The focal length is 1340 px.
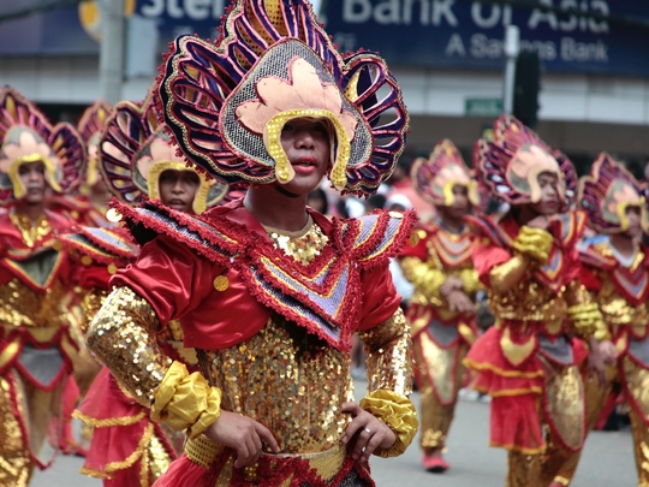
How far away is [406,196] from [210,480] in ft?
41.6

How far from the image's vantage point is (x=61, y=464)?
9354 mm

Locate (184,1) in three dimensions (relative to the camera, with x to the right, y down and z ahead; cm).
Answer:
(-249, -430, 2392)

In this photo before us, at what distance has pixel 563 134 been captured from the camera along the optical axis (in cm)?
2392

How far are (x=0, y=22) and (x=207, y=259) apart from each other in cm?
2321

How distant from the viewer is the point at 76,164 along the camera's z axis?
26.6 ft

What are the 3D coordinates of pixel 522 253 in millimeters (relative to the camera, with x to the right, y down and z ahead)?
(1100, 53, 7481)

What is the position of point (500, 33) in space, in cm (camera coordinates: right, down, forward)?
(300, -358, 2288)

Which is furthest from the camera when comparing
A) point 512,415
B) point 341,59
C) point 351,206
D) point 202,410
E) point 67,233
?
point 351,206

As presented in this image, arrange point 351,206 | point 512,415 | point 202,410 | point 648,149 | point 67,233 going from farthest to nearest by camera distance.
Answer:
1. point 648,149
2. point 351,206
3. point 512,415
4. point 67,233
5. point 202,410

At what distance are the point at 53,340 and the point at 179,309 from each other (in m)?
4.02

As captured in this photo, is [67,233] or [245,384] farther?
[67,233]

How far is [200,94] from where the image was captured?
381 cm

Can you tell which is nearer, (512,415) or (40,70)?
(512,415)

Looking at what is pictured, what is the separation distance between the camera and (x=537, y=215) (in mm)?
7884

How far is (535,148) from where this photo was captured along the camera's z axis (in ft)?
26.1

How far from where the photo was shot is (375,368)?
4.04m

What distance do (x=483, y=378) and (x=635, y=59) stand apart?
15.9 meters

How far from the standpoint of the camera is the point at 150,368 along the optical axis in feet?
11.3

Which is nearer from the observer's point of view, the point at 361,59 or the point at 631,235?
the point at 361,59

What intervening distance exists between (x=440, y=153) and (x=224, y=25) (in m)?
7.72

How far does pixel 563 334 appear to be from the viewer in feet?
25.8

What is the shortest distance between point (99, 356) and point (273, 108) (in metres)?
0.83
